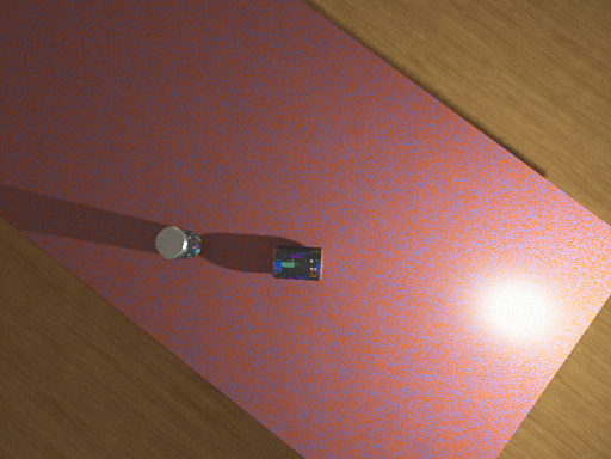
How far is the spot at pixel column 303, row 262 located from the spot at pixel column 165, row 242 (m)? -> 0.287m.
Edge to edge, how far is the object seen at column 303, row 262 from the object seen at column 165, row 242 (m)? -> 0.171m.
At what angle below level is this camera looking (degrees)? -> 86 degrees.
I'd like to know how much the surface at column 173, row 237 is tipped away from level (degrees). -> 1 degree.
